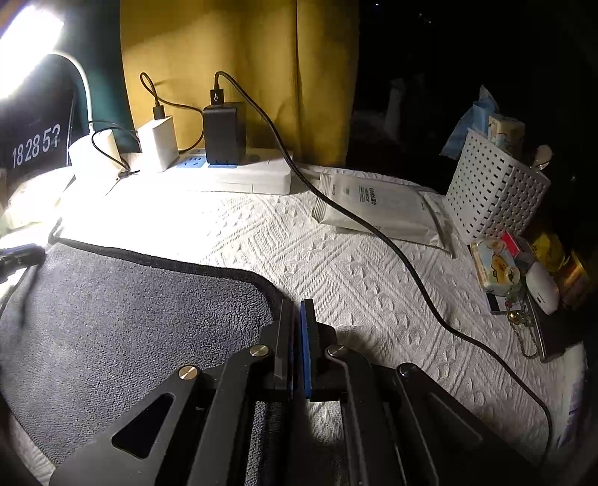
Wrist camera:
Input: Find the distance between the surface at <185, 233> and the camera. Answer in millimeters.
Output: 193 millimeters
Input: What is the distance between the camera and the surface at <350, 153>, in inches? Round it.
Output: 12 inches
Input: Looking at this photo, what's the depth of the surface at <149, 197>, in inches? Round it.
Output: 9 inches
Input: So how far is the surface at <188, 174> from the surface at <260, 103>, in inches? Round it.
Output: 5 inches
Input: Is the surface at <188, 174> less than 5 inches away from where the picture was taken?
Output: no
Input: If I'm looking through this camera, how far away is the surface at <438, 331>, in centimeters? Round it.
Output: 14 centimeters
